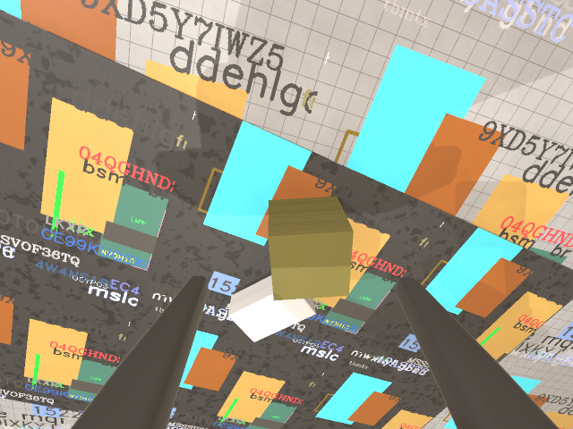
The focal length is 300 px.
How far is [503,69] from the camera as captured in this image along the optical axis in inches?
6.48

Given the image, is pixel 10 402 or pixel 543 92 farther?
pixel 10 402

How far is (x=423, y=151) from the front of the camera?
18.5 cm

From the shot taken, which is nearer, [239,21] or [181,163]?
[239,21]

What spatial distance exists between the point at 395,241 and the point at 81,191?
21.2 cm

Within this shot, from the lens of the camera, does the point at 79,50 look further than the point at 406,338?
No

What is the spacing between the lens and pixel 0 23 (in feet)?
0.470

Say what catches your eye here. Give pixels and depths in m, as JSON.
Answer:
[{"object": "block", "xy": [309, 248], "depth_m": 0.158}]

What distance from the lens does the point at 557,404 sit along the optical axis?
1.072 feet

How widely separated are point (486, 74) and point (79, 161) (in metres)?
0.241

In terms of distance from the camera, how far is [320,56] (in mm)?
158

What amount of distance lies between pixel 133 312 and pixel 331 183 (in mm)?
184

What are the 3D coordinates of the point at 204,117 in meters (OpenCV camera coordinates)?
(-0.047, -0.055, 0.168)

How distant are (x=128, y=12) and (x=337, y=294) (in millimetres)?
185

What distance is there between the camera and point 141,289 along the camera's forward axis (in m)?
0.223

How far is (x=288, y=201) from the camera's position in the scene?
0.624ft

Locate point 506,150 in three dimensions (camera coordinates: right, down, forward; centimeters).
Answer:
(13.9, -4.1, 18.7)

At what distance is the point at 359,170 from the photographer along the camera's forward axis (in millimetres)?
189
